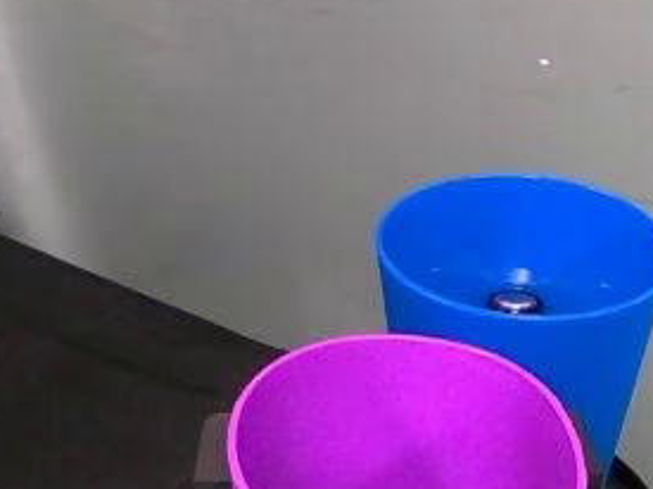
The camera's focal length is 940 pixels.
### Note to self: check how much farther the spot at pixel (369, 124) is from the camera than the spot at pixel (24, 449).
33.0 cm behind.

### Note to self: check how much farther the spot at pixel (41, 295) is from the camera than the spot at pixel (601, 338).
30.8 cm behind.

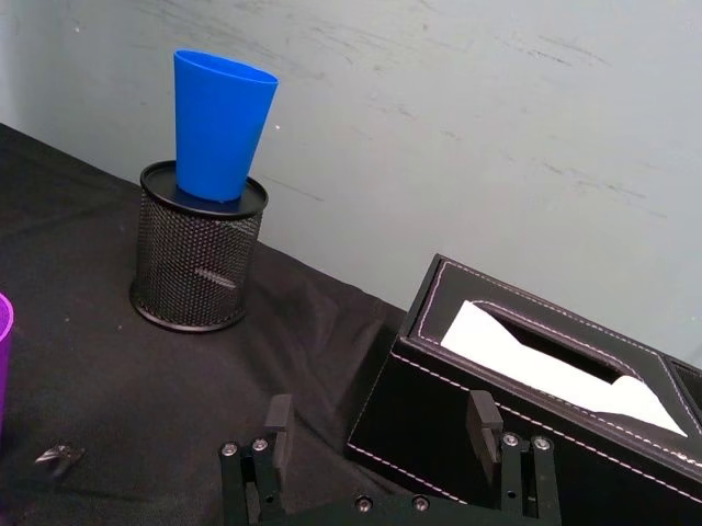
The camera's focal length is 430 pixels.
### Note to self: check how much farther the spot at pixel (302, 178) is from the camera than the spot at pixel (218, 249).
45.4 cm behind.

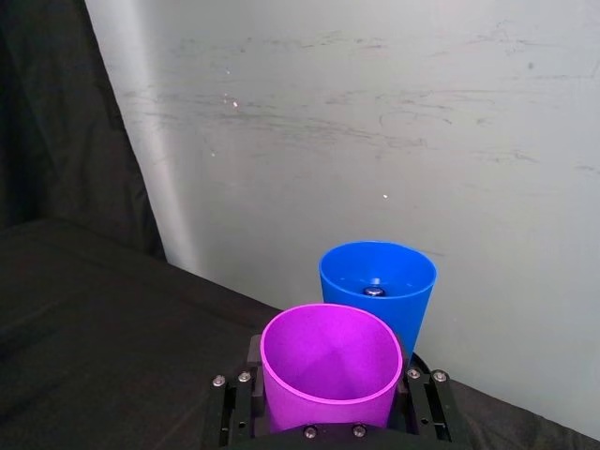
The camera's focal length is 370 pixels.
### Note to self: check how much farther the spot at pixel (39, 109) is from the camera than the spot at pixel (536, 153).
22.9 cm behind.

